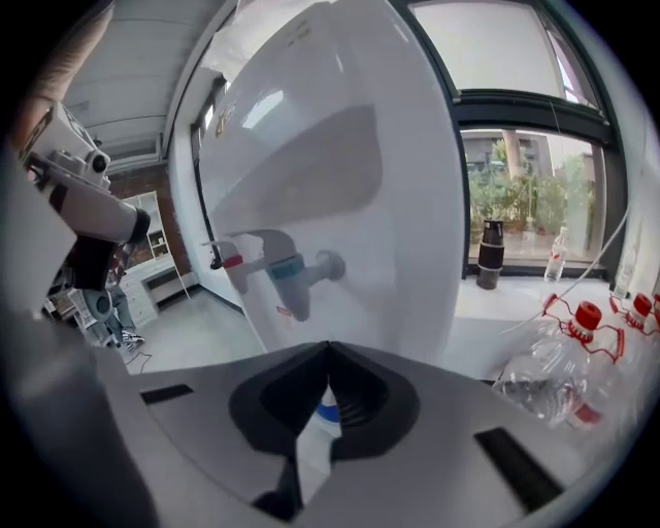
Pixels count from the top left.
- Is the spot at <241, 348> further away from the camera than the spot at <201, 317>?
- no
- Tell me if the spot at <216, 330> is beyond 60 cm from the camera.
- yes
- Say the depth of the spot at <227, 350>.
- 94.8 cm
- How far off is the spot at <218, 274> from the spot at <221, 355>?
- 86.9 cm
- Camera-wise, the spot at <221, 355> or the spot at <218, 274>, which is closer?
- the spot at <221, 355>
